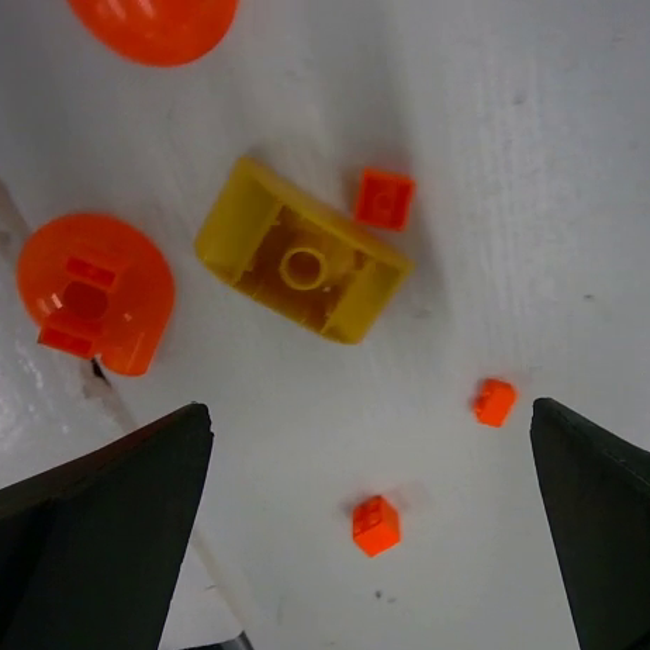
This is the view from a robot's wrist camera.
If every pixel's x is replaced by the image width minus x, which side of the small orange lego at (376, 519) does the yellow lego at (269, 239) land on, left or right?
right
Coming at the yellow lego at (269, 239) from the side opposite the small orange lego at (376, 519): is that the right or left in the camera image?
left
